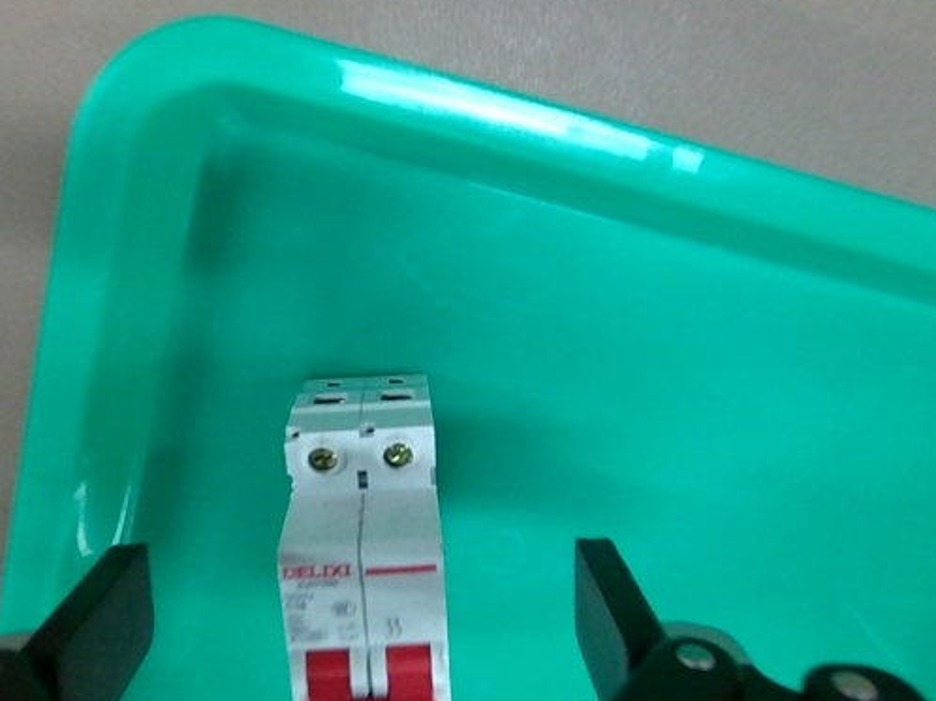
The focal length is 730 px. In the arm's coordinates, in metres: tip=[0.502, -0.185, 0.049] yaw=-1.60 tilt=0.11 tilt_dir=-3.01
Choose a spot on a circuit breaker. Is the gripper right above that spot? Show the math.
Circuit breaker: at (363, 562)
Spot straight below the gripper: (362, 555)
Offset right in the image ≈ 0.001 m
Offset up in the image ≈ 0.004 m
Image right, in the arm's axes = (cos(yaw), sin(yaw)) = (cos(-1.60), sin(-1.60)) = (-0.029, -1.000)
Image up, in the arm's axes = (-sin(yaw), cos(yaw)) = (1.000, -0.029)
Move = offset right × image right + offset up × image up = 0.001 × (-0.029, -1.000) + 0.004 × (1.000, -0.029) = (0.004, -0.001) m
New position = tip + move = (0.502, -0.185) + (0.004, -0.001) = (0.506, -0.186) m
Length of the move = √(0.004² + (-0.001)²) = 0.004 m
Lined up (within 0.02 m)? 0.004 < 0.02, so yes
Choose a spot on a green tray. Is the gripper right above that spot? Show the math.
Green tray: at (653, 403)
Spot straight below the gripper: (362, 555)
Offset right in the image ≈ 0.085 m
Offset up in the image ≈ 0.013 m
Image right, in the arm's axes = (cos(yaw), sin(yaw)) = (cos(-1.60), sin(-1.60)) = (-0.029, -1.000)
Image up, in the arm's axes = (-sin(yaw), cos(yaw)) = (1.000, -0.029)
Move = offset right × image right + offset up × image up = 0.085 × (-0.029, -1.000) + 0.013 × (1.000, -0.029) = (0.011, -0.085) m
New position = tip + move = (0.502, -0.185) + (0.011, -0.085) = (0.513, -0.270) m
Length of the move = √(0.011² + (-0.085)²) = 0.086 m
Lined up (within 0.02 m)? 0.086 ≥ 0.02, so no
